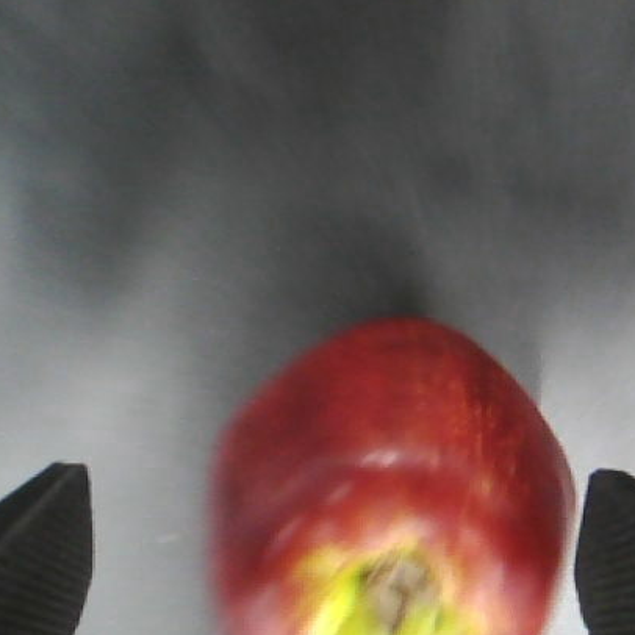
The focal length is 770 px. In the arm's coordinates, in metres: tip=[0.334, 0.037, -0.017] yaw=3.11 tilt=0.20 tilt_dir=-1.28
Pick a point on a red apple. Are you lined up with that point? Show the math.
Red apple: at (396, 496)
Going straight down, the gripper lands at: (346, 507)
Gap right in the picture ≈ 0.008 m
Gap up in the picture ≈ 0.002 m
Picture right, in the arm's axes = (cos(yaw), sin(yaw)) = (cos(3.11), sin(3.11)) = (-1.000, 0.032)
Picture up, in the arm's axes = (-sin(yaw), cos(yaw)) = (-0.032, -1.000)
Move = gap right × picture right + gap up × picture up = 0.008 × (-1.000, 0.032) + 0.002 × (-0.032, -1.000) = (-0.008, -0.002) m
Goal = tip + move = (0.334, 0.037) + (-0.008, -0.002) = (0.326, 0.035) m
Distance to move = √((-0.008)² + (-0.002)²) = 0.008 m
Lined up (within 0.02 m)? 0.008 < 0.02, so yes
